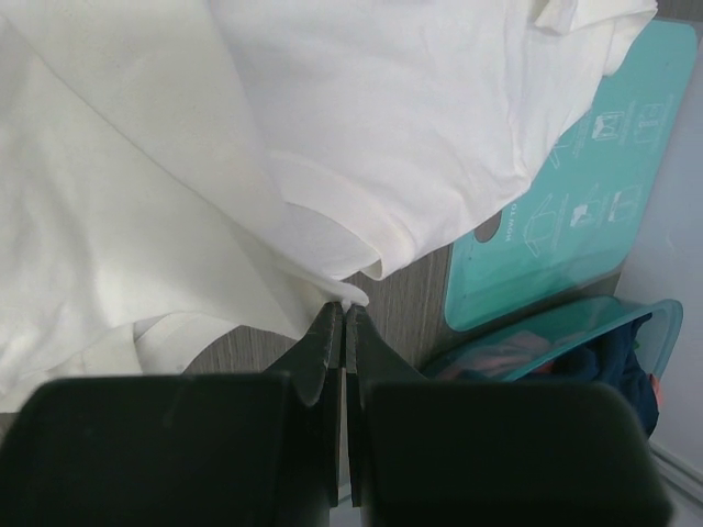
(1) I'd like the distance from the camera to the spot at pixel (542, 172). Report lengths in centimetres. Reply in plain English.
Solution: Around 35.2 cm.
(2) Between the cloth located at (166, 166) and the spot at pixel (21, 114), what's the distance? Report lengths in centimetres. Reply in plain English.
Solution: 5.5 cm
(3) Depth ordering question: the spot at pixel (569, 210) in front of the cloth located at (166, 166) relative to the camera?
Solution: nope
(4) How far is the spot at pixel (92, 277) from me, looking through this camera? Report lengths in centimetres. Reply in plain English.
Solution: 19.1 cm or so.
(5) does the spot at pixel (3, 179) sit closer to the lens than the spot at pixel (131, 372) does
Solution: yep
(6) From the camera's viewpoint, is the spot at pixel (371, 154) closer in than the spot at pixel (21, 114)?
Solution: nope
